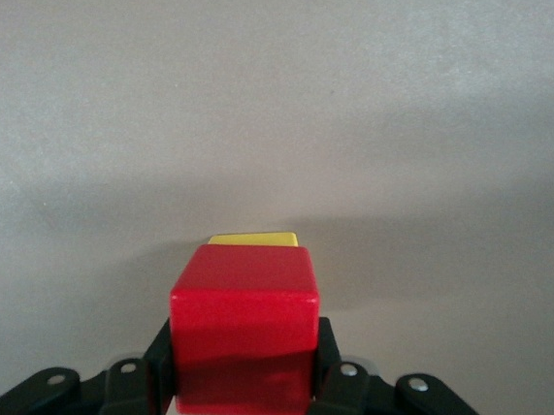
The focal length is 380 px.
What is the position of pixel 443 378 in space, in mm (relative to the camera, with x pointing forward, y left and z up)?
(244, -109, -112)

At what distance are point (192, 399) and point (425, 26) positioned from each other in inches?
8.29

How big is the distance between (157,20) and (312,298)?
0.558ft

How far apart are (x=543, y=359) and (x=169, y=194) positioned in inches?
10.17

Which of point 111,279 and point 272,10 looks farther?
point 111,279

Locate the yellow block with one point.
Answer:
(252, 239)

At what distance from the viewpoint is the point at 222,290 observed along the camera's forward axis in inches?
4.90

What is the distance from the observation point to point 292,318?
0.125 metres

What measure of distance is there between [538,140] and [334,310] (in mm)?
154

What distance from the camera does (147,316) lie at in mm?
236

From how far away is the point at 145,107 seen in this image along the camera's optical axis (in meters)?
0.210

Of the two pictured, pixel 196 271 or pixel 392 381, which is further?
pixel 392 381

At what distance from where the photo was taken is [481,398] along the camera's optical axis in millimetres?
247

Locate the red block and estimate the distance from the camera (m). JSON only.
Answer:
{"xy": [244, 327], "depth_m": 0.125}

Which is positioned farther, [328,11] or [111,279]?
[111,279]

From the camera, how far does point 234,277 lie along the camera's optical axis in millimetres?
133

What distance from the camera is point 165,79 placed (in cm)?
20.7

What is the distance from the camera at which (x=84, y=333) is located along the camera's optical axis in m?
0.238

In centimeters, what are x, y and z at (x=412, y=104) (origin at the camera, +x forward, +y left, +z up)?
(21.0, -7.6, 5.8)
